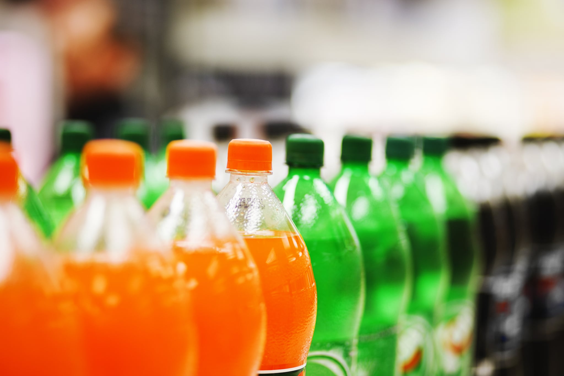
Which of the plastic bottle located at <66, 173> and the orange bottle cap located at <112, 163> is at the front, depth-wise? The orange bottle cap is nearer.
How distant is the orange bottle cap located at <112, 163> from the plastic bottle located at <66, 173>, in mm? Looks like 374 mm.
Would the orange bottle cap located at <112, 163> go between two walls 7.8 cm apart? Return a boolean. true
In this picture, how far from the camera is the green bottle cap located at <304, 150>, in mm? 669 mm, roughly.
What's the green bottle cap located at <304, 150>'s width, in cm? 2.8 cm or so.
